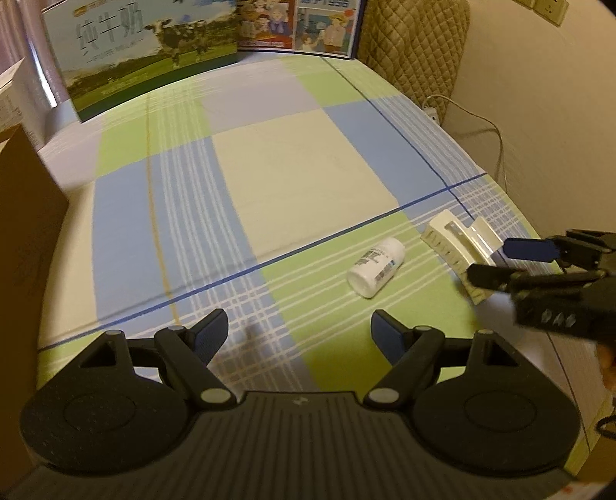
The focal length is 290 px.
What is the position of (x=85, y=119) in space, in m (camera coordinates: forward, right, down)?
(0.306, -0.318, -0.186)

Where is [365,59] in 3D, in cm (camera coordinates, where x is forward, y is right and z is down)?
(51.8, 13.8, -40.0)

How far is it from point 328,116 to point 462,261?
23.1 centimetres

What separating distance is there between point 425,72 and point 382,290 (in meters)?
0.694

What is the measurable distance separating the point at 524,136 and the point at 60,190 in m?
0.953

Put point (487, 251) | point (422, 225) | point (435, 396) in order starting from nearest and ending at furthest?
point (435, 396) → point (487, 251) → point (422, 225)

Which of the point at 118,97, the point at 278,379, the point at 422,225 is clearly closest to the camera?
the point at 278,379

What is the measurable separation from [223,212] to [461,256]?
0.666 feet

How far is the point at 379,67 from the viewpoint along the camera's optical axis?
53.8cm

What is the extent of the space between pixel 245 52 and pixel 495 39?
26.03 inches

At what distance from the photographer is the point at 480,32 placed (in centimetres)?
51.4

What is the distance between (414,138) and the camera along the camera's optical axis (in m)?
0.323

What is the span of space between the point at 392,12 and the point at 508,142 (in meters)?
0.479

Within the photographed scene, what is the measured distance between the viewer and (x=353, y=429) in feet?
0.160

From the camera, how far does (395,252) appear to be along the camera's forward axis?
20.9cm

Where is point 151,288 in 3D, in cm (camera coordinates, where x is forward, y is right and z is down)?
(20.5, -11.8, 3.5)

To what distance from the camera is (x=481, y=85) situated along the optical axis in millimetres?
615

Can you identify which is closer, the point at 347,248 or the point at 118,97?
the point at 347,248

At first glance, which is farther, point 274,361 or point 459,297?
point 459,297

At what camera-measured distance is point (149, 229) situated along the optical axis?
23.1 centimetres

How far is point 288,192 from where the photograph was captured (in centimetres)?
26.2

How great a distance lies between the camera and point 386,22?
0.461 metres

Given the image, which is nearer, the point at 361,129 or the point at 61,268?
the point at 61,268
